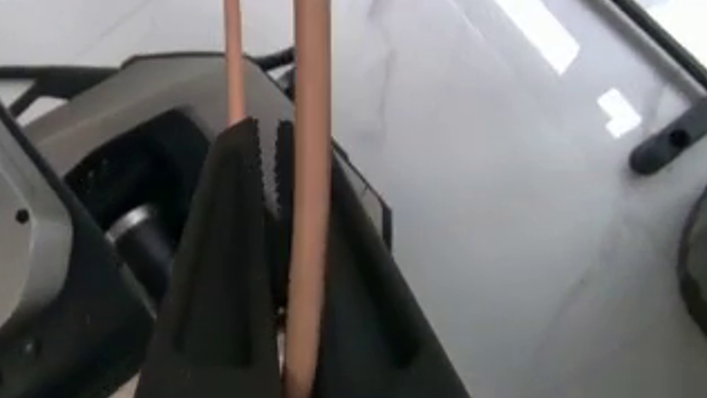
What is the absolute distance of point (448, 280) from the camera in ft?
3.449

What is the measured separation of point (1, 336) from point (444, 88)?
0.832 meters

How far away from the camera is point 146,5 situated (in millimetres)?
1062

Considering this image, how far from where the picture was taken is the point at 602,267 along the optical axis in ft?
3.474

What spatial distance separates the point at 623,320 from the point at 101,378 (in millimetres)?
834

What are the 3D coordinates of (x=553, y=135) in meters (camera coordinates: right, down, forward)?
(0.272, -0.090, 1.082)

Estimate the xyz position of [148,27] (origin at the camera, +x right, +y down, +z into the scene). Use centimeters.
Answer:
(-31.1, -26.1, 106.1)

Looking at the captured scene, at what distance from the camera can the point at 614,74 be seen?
1.096 meters

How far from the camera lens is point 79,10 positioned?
1.061 metres

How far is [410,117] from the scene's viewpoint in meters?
1.078

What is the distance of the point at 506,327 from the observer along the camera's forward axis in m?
1.045

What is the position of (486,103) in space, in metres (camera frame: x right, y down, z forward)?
(0.184, -0.136, 1.085)

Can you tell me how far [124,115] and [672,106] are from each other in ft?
2.458

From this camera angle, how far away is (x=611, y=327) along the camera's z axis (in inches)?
41.26

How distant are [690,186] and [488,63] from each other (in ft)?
1.016

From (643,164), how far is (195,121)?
61.0 centimetres

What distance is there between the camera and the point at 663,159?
3.465 feet

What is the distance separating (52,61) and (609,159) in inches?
32.41
